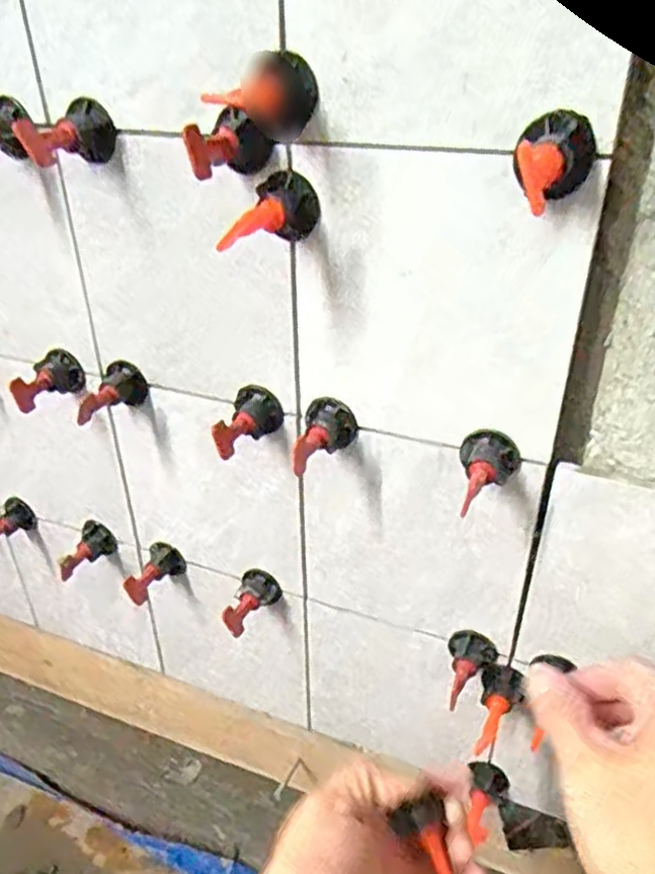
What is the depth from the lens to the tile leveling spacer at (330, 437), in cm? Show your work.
Edges: (292, 463), (356, 421)
Real size across the line of sight ~ 4.5 cm
Size in the image = sqrt((356 - 292)**2 + (463 - 421)**2) = 77 px
Focal length ~ 710 px
Depth = focal length * real size / size in the image = 710 * 4.5 / 77 = 41.5 cm
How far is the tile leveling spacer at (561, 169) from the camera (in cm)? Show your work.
Edges: (517, 181), (592, 129)
Real size across the line of sight ~ 3.7 cm
Size in the image = sqrt((592 - 517)**2 + (181 - 129)**2) = 91 px
Depth = focal length * real size / size in the image = 710 * 3.7 / 91 = 28.9 cm
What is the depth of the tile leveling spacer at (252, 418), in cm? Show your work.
Edges: (211, 436), (277, 398)
Real size across the line of sight ~ 4.6 cm
Size in the image = sqrt((277 - 211)**2 + (436 - 398)**2) = 76 px
Depth = focal length * real size / size in the image = 710 * 4.6 / 76 = 43.0 cm
